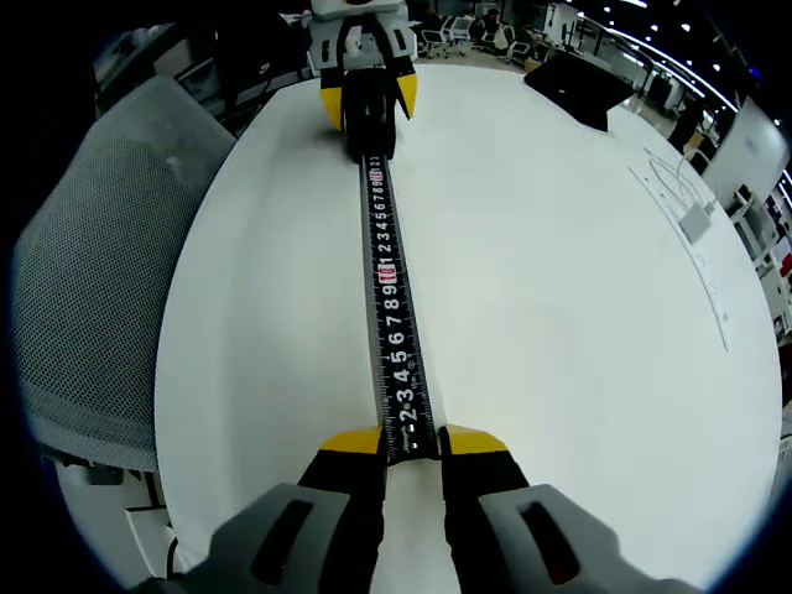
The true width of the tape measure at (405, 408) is 2.5cm.
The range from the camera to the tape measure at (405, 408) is 12.0cm.
